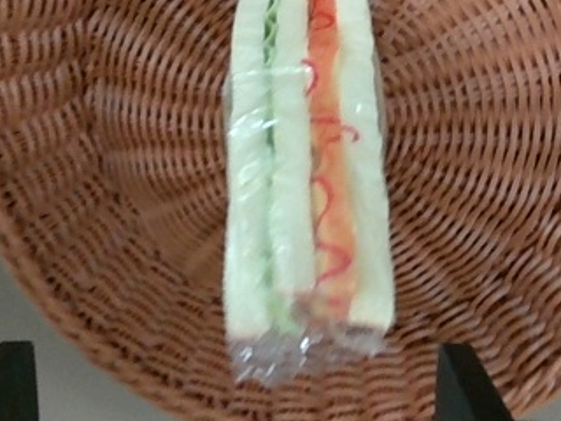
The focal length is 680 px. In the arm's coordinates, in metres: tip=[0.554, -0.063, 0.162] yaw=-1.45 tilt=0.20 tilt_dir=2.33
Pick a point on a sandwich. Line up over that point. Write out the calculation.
Sandwich: pixel (309, 164)
Spot straight below the gripper: (266, 290)
Offset right in the picture ≈ 0.008 m
Offset up in the picture ≈ 0.028 m
Picture right, in the arm's axes = (cos(yaw), sin(yaw)) = (cos(-1.45), sin(-1.45)) = (0.121, -0.993)
Picture up, in the arm's axes = (-sin(yaw), cos(yaw)) = (0.993, 0.121)
Move = offset right * picture right + offset up * picture up = 0.008 * (0.121, -0.993) + 0.028 * (0.993, 0.121) = (0.029, -0.005) m
Target = tip + move = (0.554, -0.063) + (0.029, -0.005) = (0.583, -0.068) m
Length of the move = sqrt(0.029^2 + (-0.005)^2) = 0.029 m
Lined up already (within 0.02 m)? 0.029 >= 0.02, so no
